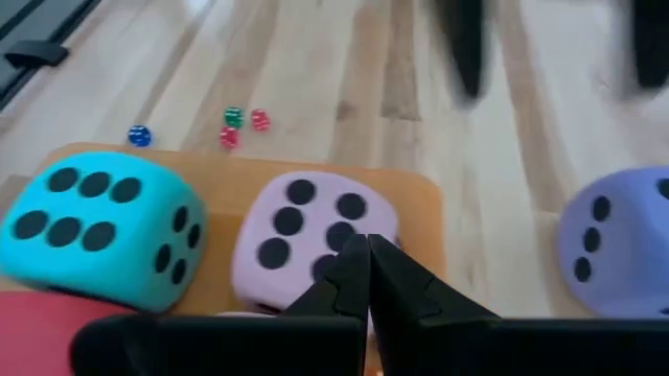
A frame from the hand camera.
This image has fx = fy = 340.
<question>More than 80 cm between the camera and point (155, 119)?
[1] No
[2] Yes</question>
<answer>1</answer>
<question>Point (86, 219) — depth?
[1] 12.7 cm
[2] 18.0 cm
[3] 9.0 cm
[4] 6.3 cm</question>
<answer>2</answer>
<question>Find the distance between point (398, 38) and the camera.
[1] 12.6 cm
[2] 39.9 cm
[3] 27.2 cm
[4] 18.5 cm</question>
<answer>2</answer>
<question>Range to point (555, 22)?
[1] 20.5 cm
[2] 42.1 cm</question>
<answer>2</answer>
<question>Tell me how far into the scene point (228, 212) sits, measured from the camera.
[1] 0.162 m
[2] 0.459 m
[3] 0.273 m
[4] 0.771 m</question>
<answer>3</answer>
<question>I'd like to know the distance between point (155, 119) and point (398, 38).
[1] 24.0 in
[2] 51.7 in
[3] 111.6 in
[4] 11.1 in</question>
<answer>4</answer>
